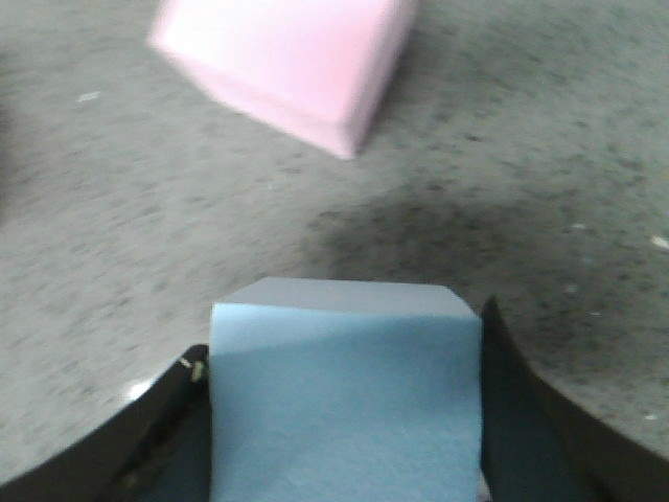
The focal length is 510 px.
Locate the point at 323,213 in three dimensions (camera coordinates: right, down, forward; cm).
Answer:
(-0.3, -1.0, 20.7)

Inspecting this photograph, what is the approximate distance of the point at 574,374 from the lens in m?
0.197

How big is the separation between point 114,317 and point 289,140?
102 millimetres

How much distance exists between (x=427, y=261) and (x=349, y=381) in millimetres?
101

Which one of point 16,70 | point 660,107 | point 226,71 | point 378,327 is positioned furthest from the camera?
point 16,70

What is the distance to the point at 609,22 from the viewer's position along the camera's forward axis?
0.650 ft

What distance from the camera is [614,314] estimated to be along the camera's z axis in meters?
0.196

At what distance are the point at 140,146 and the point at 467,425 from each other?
0.170 m

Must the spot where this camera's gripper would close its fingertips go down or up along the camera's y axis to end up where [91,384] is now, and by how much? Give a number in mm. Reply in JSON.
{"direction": "down", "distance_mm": 28}

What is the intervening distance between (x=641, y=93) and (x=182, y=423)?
7.80 inches

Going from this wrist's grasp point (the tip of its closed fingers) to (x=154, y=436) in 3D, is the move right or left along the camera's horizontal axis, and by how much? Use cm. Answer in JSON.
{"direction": "left", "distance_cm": 3.1}

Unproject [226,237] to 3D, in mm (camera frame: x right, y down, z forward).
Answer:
(-43, 0, 210)

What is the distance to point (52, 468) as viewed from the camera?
0.233 ft

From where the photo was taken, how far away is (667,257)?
19.4 centimetres

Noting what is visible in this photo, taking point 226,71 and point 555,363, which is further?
point 555,363

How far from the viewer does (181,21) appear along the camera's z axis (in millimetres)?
150

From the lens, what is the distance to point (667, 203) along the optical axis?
195 mm

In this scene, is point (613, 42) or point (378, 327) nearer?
point (378, 327)

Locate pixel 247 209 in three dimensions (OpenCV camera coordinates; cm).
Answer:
(-3.4, -1.2, 21.0)

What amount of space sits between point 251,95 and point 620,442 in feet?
0.441

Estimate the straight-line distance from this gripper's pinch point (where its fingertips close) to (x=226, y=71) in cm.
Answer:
9.3

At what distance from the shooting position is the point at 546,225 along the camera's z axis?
19.9 cm

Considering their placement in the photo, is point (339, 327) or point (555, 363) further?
point (555, 363)

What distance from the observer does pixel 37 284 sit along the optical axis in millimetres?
217

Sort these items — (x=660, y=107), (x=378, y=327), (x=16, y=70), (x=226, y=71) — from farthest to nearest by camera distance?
1. (x=16, y=70)
2. (x=660, y=107)
3. (x=226, y=71)
4. (x=378, y=327)

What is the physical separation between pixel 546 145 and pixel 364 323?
0.129 metres

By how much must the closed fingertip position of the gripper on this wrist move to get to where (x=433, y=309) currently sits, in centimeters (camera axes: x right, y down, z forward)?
(2.1, -1.6, 0.2)
